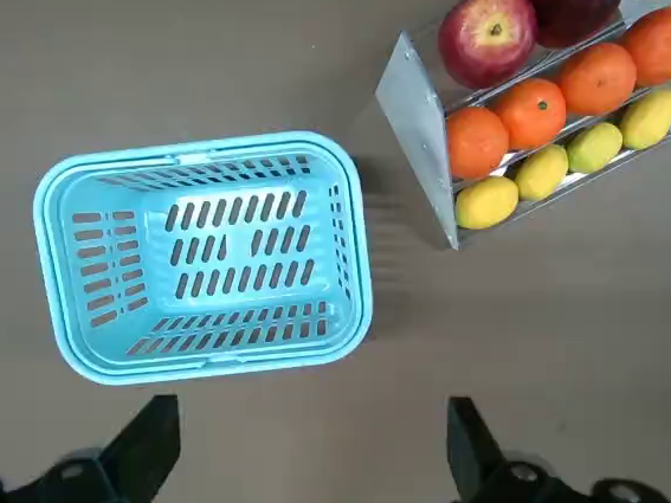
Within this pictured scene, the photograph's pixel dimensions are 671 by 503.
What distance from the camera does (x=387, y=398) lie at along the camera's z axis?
655mm

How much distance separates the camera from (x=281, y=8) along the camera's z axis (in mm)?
600

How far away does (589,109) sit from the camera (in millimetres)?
478

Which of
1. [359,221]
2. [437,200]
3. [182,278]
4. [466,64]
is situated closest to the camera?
[466,64]

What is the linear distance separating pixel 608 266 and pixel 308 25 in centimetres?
53.0

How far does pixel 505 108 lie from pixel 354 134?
0.209m

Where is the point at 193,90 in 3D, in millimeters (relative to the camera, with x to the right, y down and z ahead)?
(-188, -213, 610)

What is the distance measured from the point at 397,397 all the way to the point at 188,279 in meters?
0.337

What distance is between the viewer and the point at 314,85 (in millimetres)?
611

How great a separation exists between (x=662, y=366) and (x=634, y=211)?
232 millimetres

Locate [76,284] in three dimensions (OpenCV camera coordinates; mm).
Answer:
(-269, 35, 476)

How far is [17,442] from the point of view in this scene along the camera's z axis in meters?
0.655

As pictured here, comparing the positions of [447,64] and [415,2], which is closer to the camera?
[447,64]

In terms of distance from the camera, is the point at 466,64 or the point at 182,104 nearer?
the point at 466,64

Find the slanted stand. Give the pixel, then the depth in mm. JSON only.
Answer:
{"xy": [415, 126], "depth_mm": 499}

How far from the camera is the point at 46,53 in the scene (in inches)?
23.74

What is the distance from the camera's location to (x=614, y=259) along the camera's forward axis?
2.096ft

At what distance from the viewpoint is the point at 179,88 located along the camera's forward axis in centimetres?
60.9

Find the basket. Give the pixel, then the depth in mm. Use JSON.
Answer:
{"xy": [204, 255], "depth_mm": 633}
